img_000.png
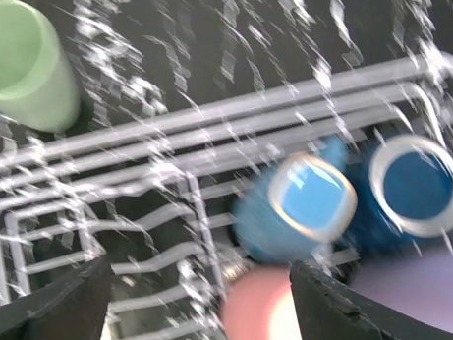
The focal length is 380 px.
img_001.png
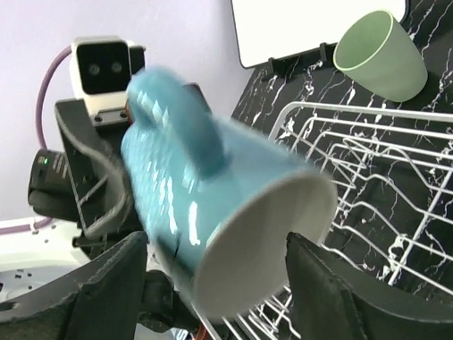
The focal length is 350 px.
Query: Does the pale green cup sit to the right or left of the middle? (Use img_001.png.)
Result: right
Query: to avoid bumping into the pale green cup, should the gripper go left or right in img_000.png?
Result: right
